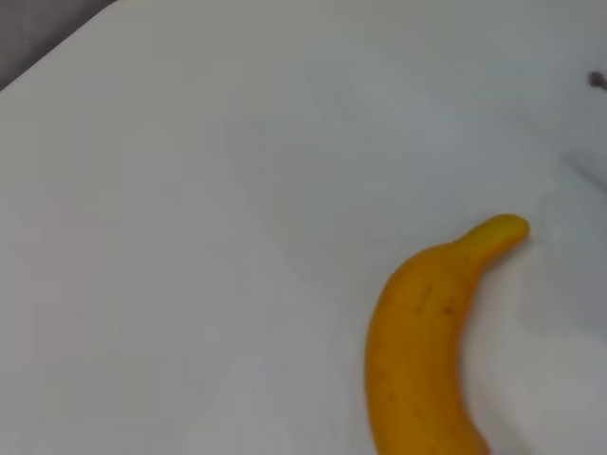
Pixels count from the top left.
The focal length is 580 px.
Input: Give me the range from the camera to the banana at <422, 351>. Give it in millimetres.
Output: Depth: 207 millimetres.
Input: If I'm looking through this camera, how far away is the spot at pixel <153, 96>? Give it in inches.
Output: Depth: 14 inches.
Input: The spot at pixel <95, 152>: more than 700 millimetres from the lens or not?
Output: no
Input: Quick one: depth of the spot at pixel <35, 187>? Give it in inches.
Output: Somewhere near 14 inches.
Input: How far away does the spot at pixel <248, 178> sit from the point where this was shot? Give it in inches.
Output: The depth is 12 inches.
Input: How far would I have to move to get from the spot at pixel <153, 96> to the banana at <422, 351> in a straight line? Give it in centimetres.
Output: Straight line: 24 centimetres.
